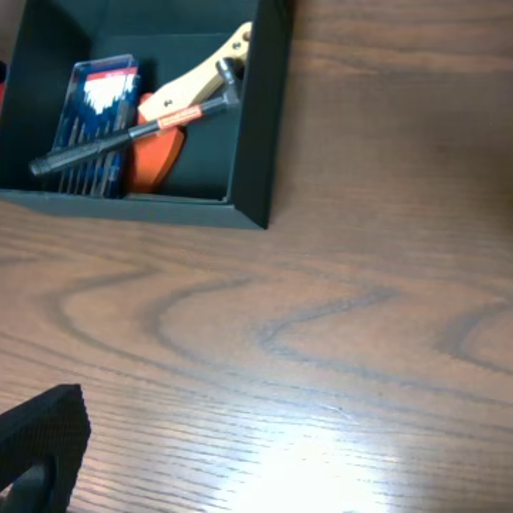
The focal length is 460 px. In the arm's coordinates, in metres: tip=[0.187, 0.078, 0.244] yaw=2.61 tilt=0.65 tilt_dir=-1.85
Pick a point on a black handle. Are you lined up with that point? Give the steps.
Black handle: pixel (61, 158)
Spot straight below the gripper: (368, 371)
Offset right in the picture ≈ -0.243 m
Offset up in the picture ≈ 0.165 m
Picture right, in the arm's axes = (cos(yaw), sin(yaw)) = (cos(2.61), sin(2.61)) = (-0.862, 0.507)
Picture up, in the arm's axes = (-sin(yaw), cos(yaw)) = (-0.507, -0.862)
Move = offset right · picture right + offset up · picture up = -0.243 · (-0.862, 0.507) + 0.165 · (-0.507, -0.862) = (0.126, -0.265) m
Target = tip + move = (0.187, 0.078) + (0.126, -0.265) = (0.313, -0.187) m
Distance to move = √(0.126² + (-0.265)²) = 0.293 m
Lined up (within 0.02 m)? 0.293 ≥ 0.02, so no
